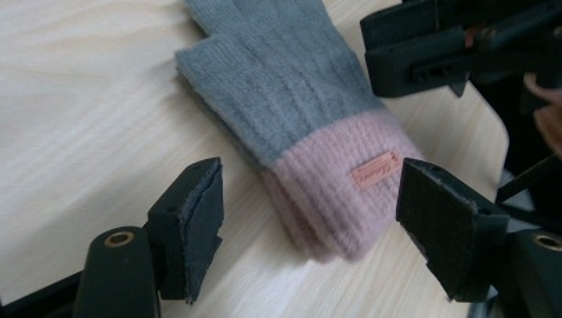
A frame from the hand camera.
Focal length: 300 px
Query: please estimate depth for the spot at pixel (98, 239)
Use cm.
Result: 6.6 cm.
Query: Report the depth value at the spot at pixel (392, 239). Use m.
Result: 0.176 m.
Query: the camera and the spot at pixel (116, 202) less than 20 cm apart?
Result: Yes.
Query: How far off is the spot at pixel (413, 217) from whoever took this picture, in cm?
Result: 9.2 cm.
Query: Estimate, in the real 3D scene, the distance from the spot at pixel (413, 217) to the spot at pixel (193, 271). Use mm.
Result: 66 mm.
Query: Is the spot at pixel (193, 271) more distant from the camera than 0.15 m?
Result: No.
